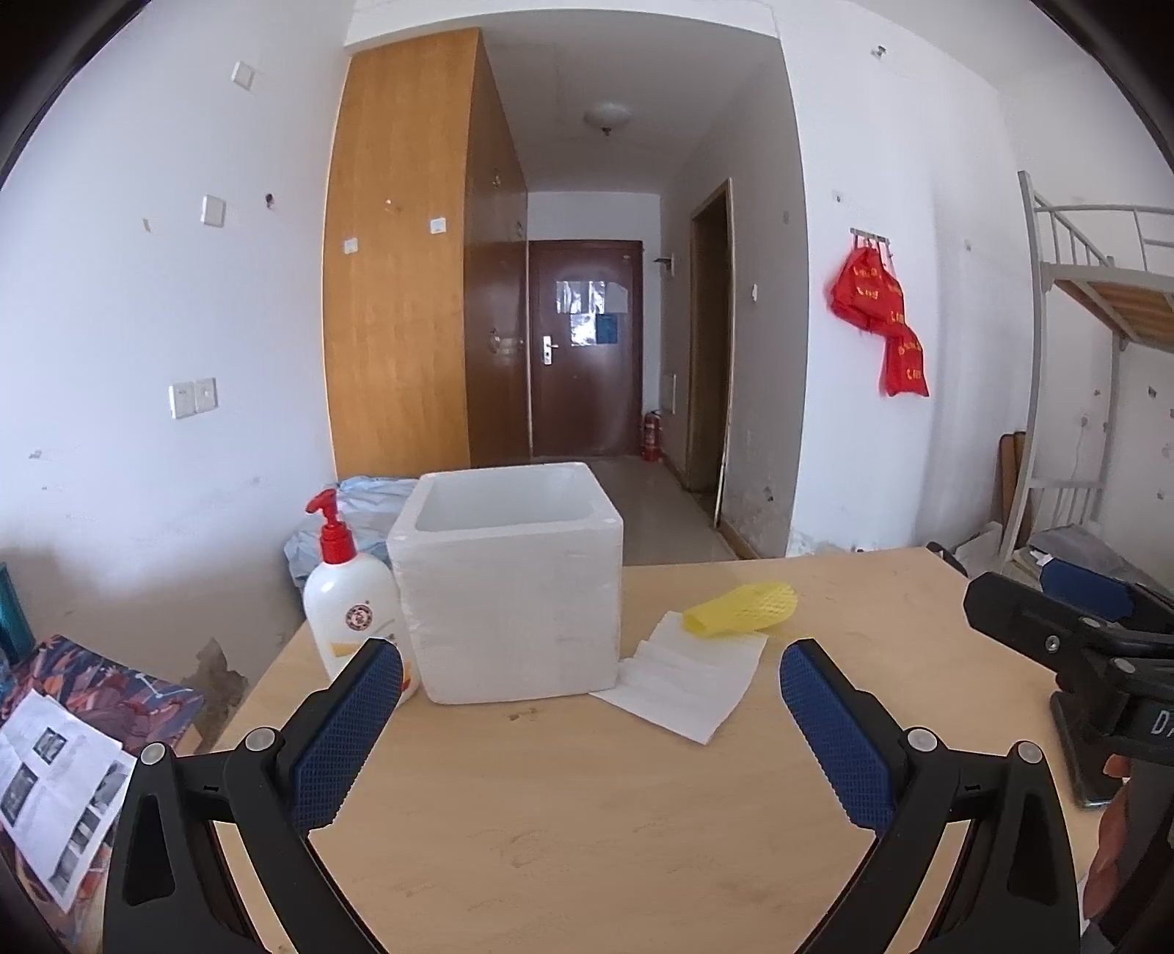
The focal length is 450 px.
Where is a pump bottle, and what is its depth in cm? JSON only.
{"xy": [352, 602], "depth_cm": 29.7}
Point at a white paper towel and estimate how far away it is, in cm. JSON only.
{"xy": [687, 679], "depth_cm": 37.8}
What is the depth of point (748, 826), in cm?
23.3
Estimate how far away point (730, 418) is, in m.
2.313
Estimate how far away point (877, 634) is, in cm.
42.1
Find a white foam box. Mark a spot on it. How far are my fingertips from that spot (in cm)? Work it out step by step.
Where the fingertips would meet: at (588, 628), depth ≈ 13.1 cm
White foam box: at (507, 587), depth ≈ 31.9 cm
Forward = object depth - fingertip depth = 31.9 - 13.1 = 18.8 cm
Right of the fingertips ≈ -5.9 cm
Down from the fingertips ≈ 2.0 cm
Straight-line distance = sqrt(forward^2 + right^2 + down^2) = sqrt(18.8^2 + (-5.9)^2 + 2.0^2) = 19.8 cm
